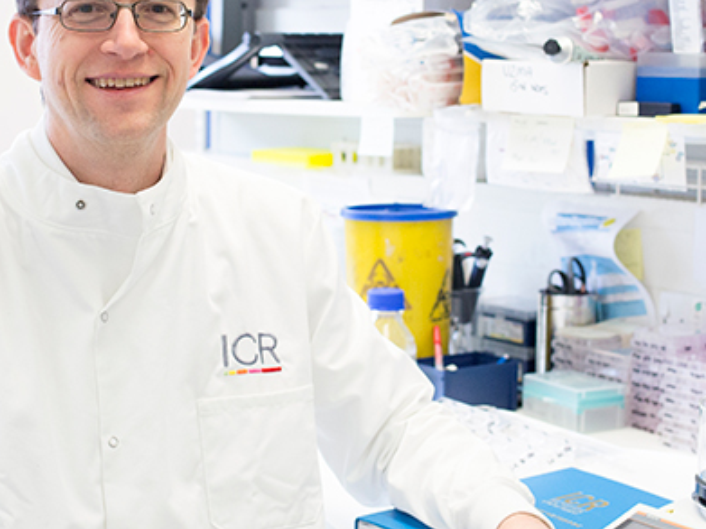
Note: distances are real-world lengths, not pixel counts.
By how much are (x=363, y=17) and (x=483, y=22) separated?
13.3 inches

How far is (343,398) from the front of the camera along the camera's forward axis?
65.2 inches

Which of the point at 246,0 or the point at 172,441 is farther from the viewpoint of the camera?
the point at 246,0

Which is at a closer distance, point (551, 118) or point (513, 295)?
point (551, 118)

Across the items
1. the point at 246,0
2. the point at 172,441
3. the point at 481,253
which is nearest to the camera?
the point at 172,441

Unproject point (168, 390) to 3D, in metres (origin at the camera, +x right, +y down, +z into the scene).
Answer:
(-0.22, 0.15, 1.49)

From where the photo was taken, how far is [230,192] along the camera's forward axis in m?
1.66

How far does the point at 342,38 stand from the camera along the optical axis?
2833mm

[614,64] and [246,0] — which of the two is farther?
[246,0]

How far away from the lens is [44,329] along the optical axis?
146 centimetres

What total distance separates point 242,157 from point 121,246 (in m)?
1.85

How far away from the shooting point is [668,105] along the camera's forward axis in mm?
1976

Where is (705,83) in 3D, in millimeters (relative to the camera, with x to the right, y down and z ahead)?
(520, -267, 1947)

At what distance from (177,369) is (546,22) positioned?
3.16 ft

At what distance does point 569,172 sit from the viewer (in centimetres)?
221

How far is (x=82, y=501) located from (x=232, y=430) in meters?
0.20

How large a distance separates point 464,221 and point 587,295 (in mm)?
436

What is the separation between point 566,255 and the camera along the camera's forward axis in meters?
2.48

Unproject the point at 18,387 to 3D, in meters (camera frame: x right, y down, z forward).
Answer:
(-0.37, 0.14, 1.42)

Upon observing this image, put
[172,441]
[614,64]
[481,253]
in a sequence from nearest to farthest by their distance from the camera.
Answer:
[172,441] → [614,64] → [481,253]

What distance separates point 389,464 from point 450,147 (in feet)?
3.00

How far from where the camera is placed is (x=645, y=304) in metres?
2.37

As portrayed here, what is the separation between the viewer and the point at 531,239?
258 centimetres
